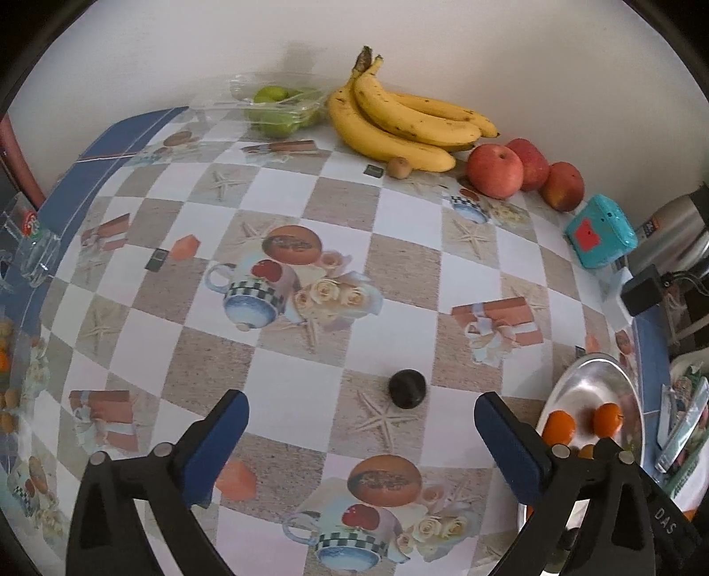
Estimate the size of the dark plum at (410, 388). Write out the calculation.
Physical size ≈ 2.7 cm
Edge pixels: (387, 391), (426, 387)
Apparent size = √((426 − 387)² + (391 − 387)²) = 39 px
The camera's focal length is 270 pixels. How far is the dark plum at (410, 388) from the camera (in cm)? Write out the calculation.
Depth = focal length × physical size / apparent size = 270 × 2.7 / 39 = 18.7 cm
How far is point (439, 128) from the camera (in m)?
0.241
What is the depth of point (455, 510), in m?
0.157
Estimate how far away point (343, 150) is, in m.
0.286
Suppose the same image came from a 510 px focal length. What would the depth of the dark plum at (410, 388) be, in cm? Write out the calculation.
Depth = focal length × physical size / apparent size = 510 × 2.7 / 39 = 35.3 cm
